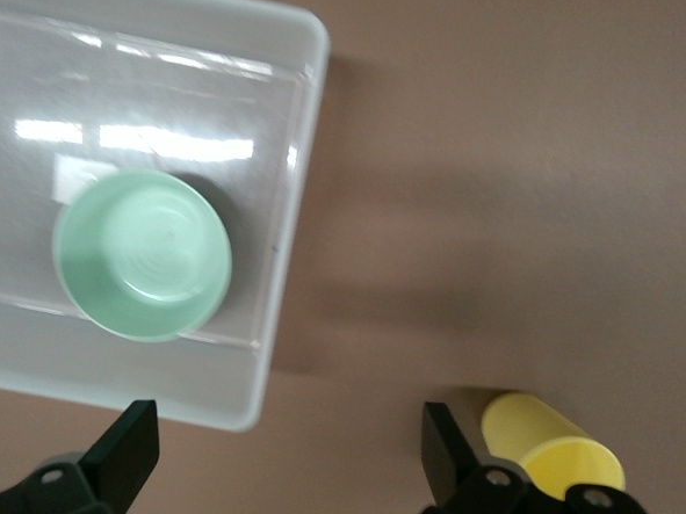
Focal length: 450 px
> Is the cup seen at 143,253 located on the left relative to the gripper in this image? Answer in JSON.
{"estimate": true}
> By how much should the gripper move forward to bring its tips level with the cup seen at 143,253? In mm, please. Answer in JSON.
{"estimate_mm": 193}
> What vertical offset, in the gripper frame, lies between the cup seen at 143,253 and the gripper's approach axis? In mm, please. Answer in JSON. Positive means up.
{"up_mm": 50}
